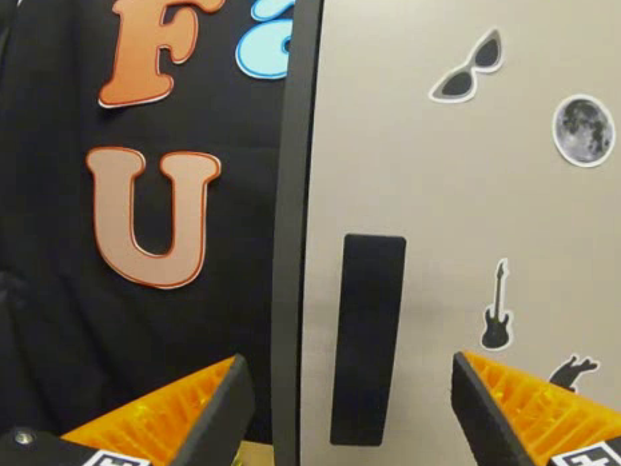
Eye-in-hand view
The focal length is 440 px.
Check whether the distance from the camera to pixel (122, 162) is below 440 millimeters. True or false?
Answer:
false
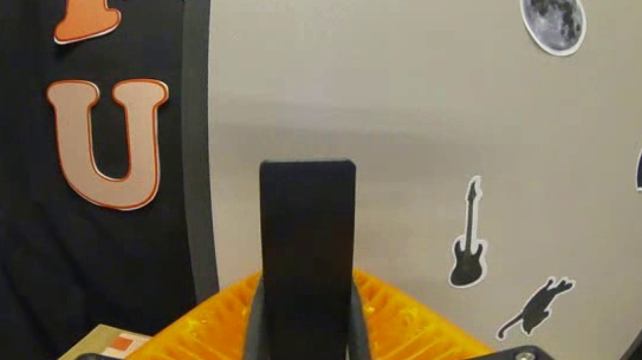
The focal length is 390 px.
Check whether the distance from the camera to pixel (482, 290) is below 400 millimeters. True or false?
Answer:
true
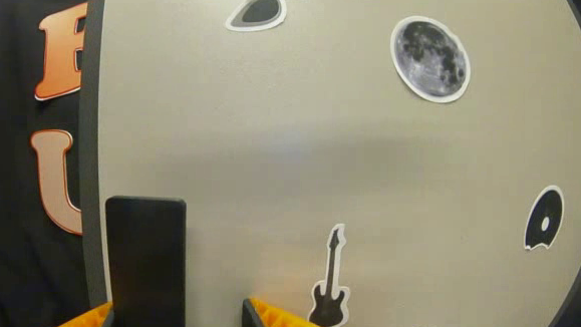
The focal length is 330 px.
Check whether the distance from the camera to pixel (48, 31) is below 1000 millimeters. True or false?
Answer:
true
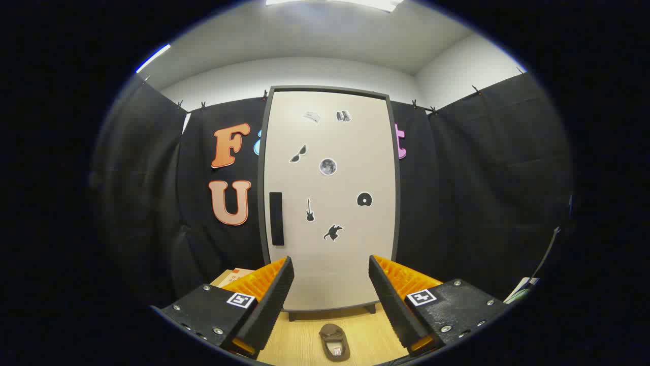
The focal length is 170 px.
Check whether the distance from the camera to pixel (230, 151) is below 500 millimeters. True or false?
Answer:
false
